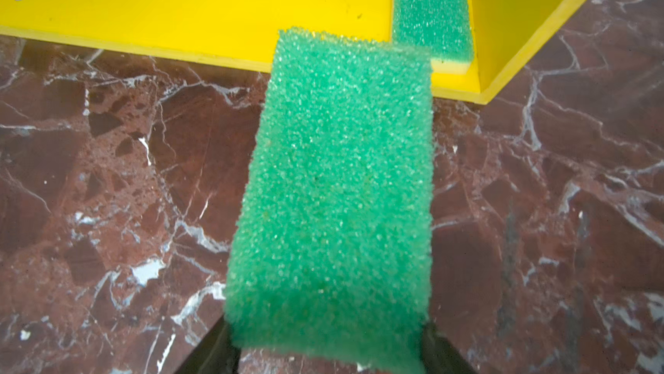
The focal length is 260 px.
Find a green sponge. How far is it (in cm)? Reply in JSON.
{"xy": [329, 288], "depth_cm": 8.5}
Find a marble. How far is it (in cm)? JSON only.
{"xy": [108, 142], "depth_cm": 22.0}
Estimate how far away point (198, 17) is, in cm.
25.9
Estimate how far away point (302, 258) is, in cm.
8.8
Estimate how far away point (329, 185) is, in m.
0.096
